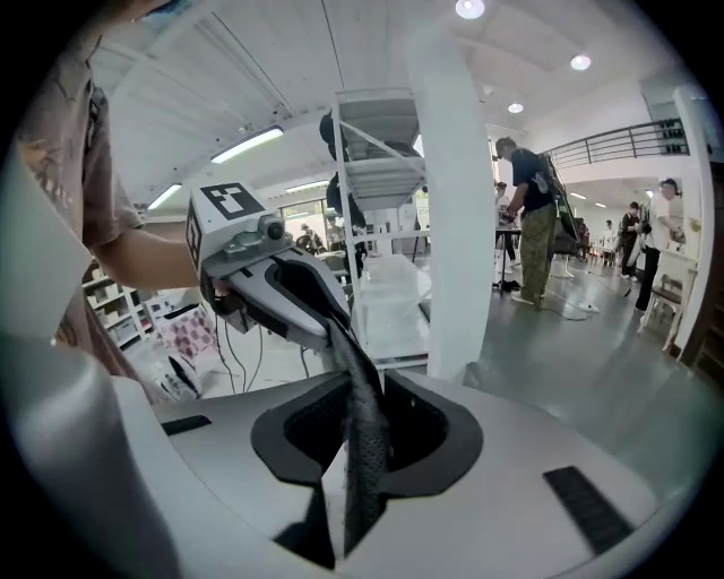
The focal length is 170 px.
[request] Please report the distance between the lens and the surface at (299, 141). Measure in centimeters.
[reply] 236.4 cm
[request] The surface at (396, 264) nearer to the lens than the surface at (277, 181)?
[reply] yes
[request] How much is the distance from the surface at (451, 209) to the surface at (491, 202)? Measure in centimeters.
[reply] 19.0 cm
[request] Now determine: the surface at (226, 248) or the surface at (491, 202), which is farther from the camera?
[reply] the surface at (491, 202)
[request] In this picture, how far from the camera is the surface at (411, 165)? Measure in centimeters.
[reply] 77.5 cm
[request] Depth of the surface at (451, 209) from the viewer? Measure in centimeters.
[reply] 64.0 cm
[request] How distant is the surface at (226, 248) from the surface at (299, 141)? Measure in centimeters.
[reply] 359.1 cm
